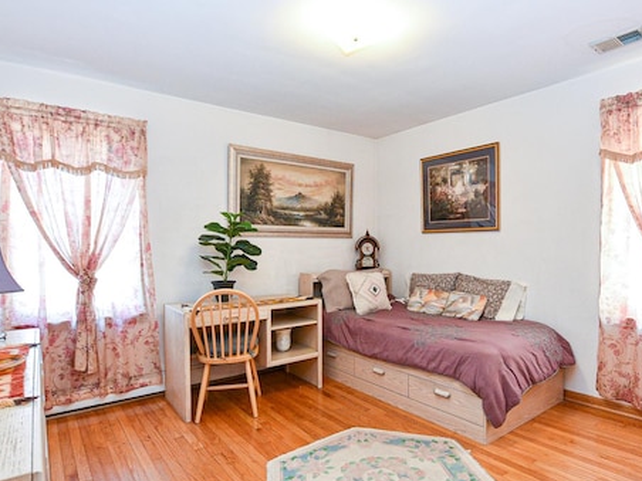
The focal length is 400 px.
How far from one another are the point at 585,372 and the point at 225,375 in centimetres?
303

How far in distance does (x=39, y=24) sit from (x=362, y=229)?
3196 millimetres

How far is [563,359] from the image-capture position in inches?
110

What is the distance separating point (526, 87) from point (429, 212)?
4.76 feet

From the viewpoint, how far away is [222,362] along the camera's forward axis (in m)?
2.84

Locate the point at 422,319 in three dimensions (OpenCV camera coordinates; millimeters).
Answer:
(878, 682, 3323)

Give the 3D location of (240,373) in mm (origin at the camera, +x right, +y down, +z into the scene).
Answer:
(-729, 1252, 3793)

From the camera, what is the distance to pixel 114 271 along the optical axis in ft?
10.7

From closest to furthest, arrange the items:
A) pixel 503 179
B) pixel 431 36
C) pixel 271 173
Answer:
pixel 431 36 → pixel 503 179 → pixel 271 173

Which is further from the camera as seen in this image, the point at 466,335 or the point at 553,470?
the point at 466,335

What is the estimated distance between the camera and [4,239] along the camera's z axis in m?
2.92

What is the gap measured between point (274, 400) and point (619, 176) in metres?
3.07

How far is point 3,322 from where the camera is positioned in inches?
113

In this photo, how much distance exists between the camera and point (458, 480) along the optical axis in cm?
198

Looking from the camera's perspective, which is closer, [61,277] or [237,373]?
[61,277]

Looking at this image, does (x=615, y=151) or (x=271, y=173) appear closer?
(x=615, y=151)

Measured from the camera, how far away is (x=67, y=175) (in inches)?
122

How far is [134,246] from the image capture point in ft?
10.9

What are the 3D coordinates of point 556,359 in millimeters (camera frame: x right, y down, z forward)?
(1728, 875, 2734)

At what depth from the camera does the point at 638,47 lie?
7.98 ft

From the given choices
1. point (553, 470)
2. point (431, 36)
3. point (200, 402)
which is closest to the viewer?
point (553, 470)

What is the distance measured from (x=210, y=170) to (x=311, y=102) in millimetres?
1077

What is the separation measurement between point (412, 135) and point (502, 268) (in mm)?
1775
